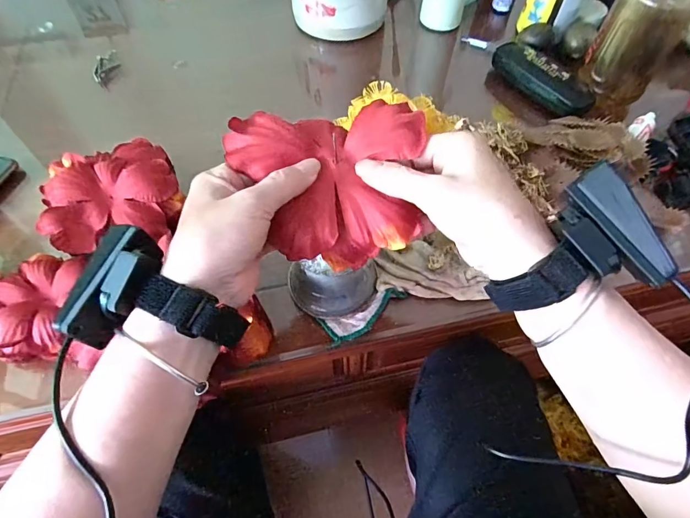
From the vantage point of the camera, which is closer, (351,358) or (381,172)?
(381,172)

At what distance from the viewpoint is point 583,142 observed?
49.1 cm

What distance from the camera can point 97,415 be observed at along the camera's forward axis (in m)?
0.21

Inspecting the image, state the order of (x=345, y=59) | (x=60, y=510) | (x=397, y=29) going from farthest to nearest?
(x=397, y=29) → (x=345, y=59) → (x=60, y=510)

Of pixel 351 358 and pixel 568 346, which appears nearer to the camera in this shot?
pixel 568 346

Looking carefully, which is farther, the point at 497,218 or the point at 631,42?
the point at 631,42

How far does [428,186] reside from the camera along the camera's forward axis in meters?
0.26

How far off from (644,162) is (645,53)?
0.15 metres

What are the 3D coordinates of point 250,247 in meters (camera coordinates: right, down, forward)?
(-0.056, -0.007, 0.248)

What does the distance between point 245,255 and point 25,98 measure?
2225mm

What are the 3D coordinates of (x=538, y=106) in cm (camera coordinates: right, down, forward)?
(26.7, -21.1, 57.1)

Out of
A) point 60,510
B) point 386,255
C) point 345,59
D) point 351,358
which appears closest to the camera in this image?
point 60,510

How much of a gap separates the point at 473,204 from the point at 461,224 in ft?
0.05

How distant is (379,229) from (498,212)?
3.08 inches

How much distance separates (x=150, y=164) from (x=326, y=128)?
213 mm

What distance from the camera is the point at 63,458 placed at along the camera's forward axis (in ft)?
0.67

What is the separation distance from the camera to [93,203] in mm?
394

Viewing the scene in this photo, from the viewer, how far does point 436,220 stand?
26.4 cm

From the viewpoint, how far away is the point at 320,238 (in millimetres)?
280

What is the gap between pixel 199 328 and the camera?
23.0cm

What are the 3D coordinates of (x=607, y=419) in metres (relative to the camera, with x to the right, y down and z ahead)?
(0.163, 0.100, 0.257)

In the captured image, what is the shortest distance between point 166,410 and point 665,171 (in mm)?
599

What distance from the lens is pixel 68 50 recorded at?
1812 millimetres
